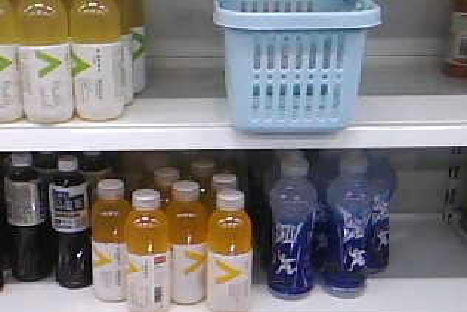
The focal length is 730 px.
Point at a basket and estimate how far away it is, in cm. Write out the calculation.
Position in the image: (293, 36)
Edge pixels: (225, 46), (364, 43)
Apparent span = √((364 - 225)² + (46 - 43)²) = 139 px
True span ≈ 16.3 cm
Depth = focal length × true span / apparent span = 730 × 16.3 / 139 = 85.6 cm
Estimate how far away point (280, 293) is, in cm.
111.4
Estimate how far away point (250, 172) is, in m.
1.244
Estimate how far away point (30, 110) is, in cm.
93.2
